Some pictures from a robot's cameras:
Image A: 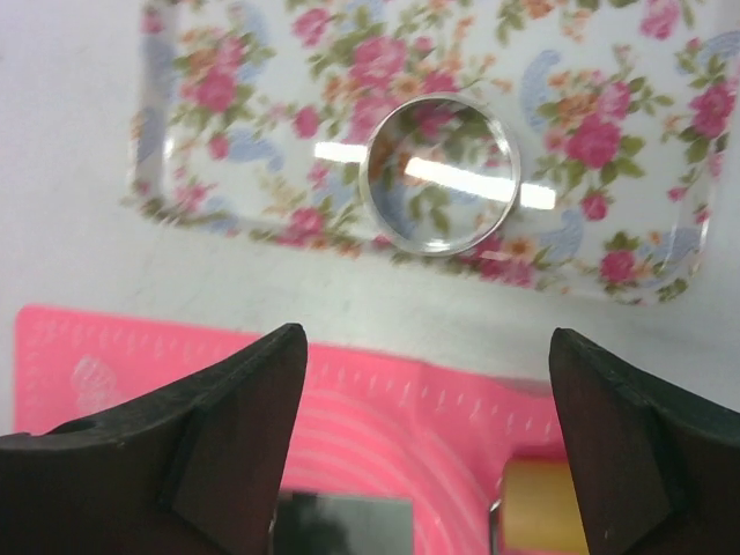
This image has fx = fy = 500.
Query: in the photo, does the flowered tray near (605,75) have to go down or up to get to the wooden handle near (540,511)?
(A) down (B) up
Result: (A) down
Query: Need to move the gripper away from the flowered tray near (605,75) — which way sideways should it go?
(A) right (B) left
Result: (B) left
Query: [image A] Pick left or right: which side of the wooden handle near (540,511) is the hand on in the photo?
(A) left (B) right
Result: (A) left
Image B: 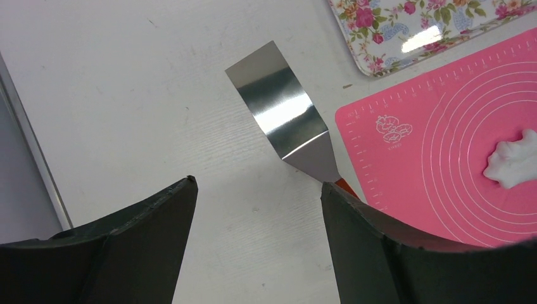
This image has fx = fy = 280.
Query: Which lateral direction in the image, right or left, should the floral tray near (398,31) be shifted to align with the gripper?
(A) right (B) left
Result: (B) left
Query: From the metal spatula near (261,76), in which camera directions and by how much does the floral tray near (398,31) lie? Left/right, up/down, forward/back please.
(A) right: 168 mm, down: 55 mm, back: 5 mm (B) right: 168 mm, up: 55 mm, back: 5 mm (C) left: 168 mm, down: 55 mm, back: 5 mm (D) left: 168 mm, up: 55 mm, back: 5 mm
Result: (B) right: 168 mm, up: 55 mm, back: 5 mm
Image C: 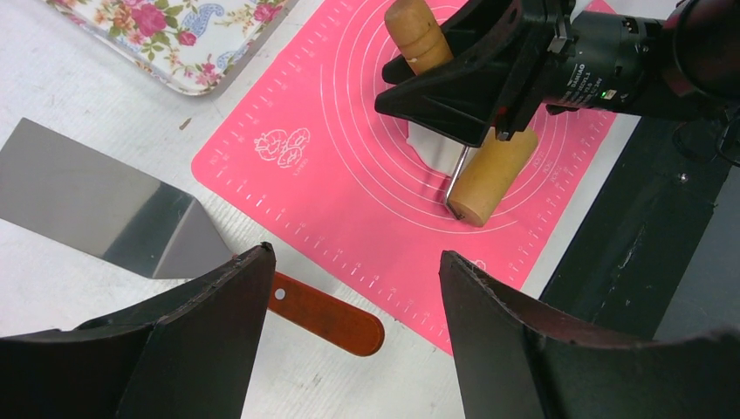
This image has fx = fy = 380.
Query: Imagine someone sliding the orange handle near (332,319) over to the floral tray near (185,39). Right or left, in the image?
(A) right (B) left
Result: (B) left
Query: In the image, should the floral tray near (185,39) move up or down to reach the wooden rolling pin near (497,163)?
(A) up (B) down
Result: (B) down
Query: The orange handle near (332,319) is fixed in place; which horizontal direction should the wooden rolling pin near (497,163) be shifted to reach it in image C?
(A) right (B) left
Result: (B) left
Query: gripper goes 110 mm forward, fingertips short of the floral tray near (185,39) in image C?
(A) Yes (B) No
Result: (A) Yes
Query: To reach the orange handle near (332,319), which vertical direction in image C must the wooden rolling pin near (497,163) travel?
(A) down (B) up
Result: (A) down
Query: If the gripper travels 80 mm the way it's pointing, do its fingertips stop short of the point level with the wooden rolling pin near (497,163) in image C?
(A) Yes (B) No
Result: (A) Yes
